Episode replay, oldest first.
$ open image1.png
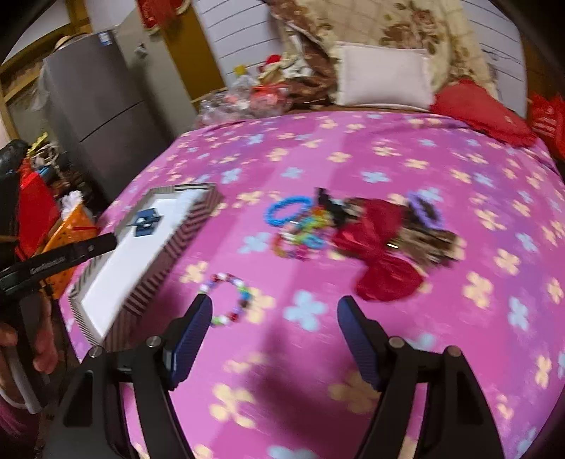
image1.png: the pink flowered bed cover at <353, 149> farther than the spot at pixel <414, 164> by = 7.9 centimeters
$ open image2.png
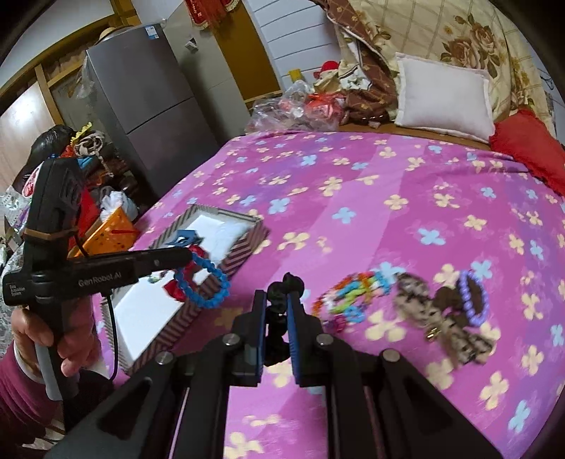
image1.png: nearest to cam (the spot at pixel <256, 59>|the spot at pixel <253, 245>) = the spot at pixel <253, 245>
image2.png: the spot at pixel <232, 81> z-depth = 119.9 centimeters
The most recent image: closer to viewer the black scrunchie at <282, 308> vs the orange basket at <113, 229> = the black scrunchie
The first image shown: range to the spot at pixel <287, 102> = 78.9 centimeters
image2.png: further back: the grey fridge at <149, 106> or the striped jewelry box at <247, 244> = the grey fridge
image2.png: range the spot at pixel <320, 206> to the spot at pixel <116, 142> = 146.9 centimeters
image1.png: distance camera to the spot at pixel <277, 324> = 20.0 centimeters
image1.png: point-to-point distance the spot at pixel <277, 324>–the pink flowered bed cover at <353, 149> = 35.7 centimeters
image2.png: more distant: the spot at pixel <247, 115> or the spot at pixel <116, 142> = the spot at pixel <247, 115>
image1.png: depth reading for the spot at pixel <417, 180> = 27.5 centimeters
